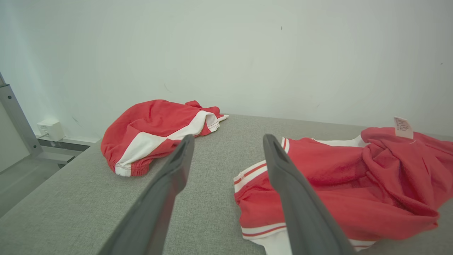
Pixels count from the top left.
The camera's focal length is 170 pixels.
How wide do my fingers need to spread to hold the wall socket at (51, 129) in centimeters?
Answer: 9.8 cm.
Work out how far the wall socket at (51, 129) is from the camera's viewpoint. In centimeters, please.
Answer: 75.5 cm.
